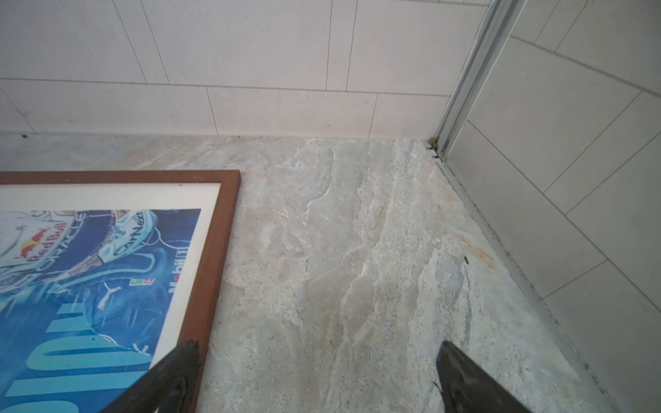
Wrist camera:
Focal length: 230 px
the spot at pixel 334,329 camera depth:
22.2 cm
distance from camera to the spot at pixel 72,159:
37.2 cm
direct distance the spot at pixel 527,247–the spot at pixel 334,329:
25.4 cm
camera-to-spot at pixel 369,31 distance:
36.2 cm
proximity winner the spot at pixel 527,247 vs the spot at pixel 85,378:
The spot at pixel 85,378
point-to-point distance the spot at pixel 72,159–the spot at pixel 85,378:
35.1 cm
